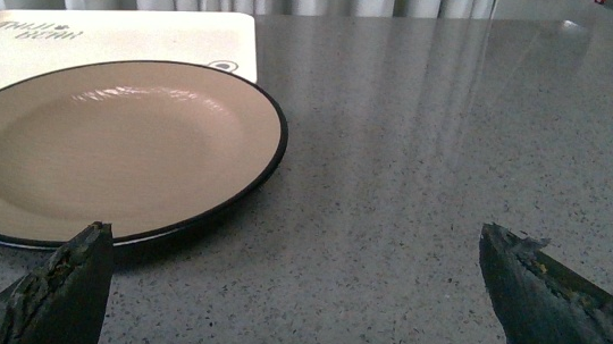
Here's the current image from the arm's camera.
[INFO] gripper advance to level with the plate at pixel column 101, row 147: 0.208 meters
[INFO] the plate at pixel column 101, row 147 horizontal offset from tool tip: 0.118 meters left
